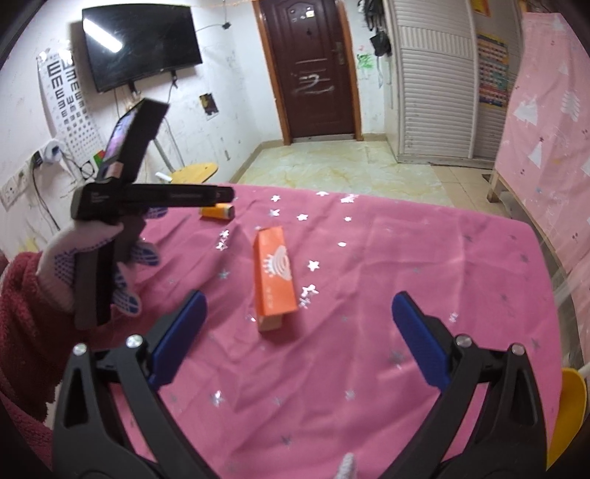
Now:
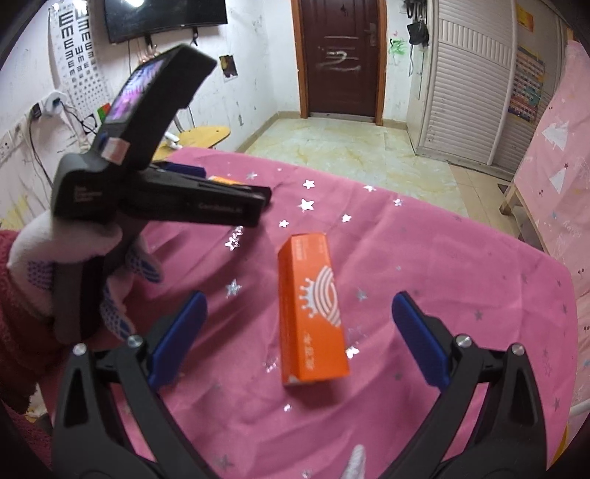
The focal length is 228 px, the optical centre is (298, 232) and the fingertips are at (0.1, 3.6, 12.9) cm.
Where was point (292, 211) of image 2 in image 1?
[263, 218]
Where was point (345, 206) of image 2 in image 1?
[302, 208]
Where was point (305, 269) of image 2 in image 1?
[268, 250]
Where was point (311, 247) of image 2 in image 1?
[271, 235]
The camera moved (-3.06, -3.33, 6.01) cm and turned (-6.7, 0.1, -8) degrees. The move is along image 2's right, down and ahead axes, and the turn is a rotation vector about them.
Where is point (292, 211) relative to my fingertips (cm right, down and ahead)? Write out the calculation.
Match in image 1: (263, 218)
Lens distortion: small
Without the rotation = (263, 218) rotated by (6.7, -0.1, 8) degrees = (266, 186)
Disparity in x = 266 - 292 = -26 px
Pixels from centre = 266 - 298 = -32 px
Depth = (focal length × move right - pixels from centre × move ahead) / disparity = (228 × (-3.06) - (-32) × 6.01) / (-26) = (-697.68 - (-192.32)) / (-26) = -505.36 / (-26) = 19.4 cm
Right of the camera = (x - centre x) × depth / focal length = (292 - 298) × 19.4 / 228 = -0.5 cm
Down from the camera = (y - centre y) × depth / focal length = (211 - 232) × 19.4 / 228 = -1.8 cm
Offset = (right, down, depth) - fingertips = (-0.5, -1.8, 19.4) - (0.1, 3.6, 12.9) = (-0.6, -5.4, 6.5) cm
Would the fingertips close on that exact spot? no
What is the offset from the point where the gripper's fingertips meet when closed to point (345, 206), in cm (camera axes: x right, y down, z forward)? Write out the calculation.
Match in image 1: (302, 208)
Lens distortion: small
Without the rotation = (302, 208) rotated by (6.7, -0.1, 8) degrees = (307, 181)
Disparity in x = 307 - 345 = -38 px
Pixels from centre = 307 - 298 = 9 px
Depth = (focal length × move right - pixels from centre × move ahead) / disparity = (228 × (-3.06) - 9 × 6.01) / (-38) = (-697.68 - 54.09) / (-38) = -751.77 / (-38) = 19.8 cm
Right of the camera = (x - centre x) × depth / focal length = (345 - 298) × 19.8 / 228 = 4.1 cm
Down from the camera = (y - centre y) × depth / focal length = (206 - 232) × 19.8 / 228 = -2.3 cm
Offset = (right, down, depth) - fingertips = (4.1, -2.3, 19.8) - (0.1, 3.6, 12.9) = (4.0, -5.9, 6.9) cm
Would the fingertips close on that exact spot? no
